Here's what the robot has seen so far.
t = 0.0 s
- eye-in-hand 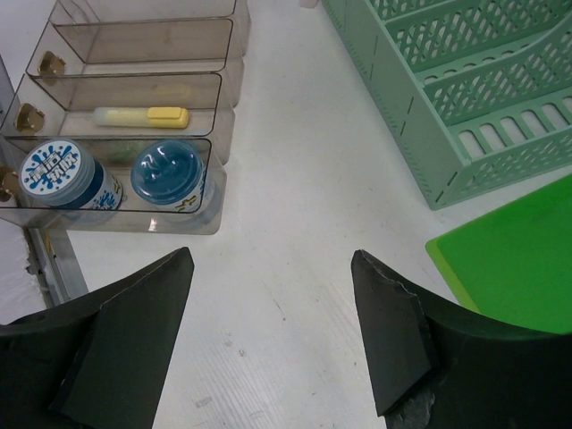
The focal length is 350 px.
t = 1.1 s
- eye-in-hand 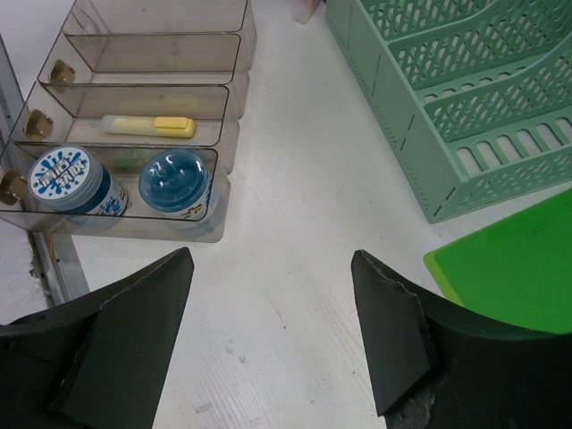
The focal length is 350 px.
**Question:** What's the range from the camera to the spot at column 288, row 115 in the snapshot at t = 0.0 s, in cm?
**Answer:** 40.4 centimetres

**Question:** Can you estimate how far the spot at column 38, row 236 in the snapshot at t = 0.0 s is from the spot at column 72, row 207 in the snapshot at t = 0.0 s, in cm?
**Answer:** 8.8 centimetres

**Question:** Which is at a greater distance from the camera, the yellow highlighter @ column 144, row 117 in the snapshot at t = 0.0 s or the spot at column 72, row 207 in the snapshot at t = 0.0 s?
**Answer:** The yellow highlighter @ column 144, row 117 in the snapshot at t = 0.0 s

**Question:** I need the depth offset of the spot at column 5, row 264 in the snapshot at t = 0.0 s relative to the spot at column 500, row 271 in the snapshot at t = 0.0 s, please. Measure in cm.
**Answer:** 5.4 centimetres

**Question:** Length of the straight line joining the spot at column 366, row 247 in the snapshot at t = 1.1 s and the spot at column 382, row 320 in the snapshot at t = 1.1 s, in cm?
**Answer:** 24.9 centimetres

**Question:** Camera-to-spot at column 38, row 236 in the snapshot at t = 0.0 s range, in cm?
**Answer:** 38.2 centimetres

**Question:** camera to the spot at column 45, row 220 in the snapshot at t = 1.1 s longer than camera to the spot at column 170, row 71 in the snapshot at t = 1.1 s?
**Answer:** Nope

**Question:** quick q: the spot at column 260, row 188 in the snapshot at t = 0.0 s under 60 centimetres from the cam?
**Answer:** Yep

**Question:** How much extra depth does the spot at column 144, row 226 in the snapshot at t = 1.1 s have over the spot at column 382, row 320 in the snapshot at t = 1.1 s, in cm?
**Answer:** 23.2 centimetres

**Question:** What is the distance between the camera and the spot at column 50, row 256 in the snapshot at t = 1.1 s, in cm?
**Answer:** 38.0 centimetres

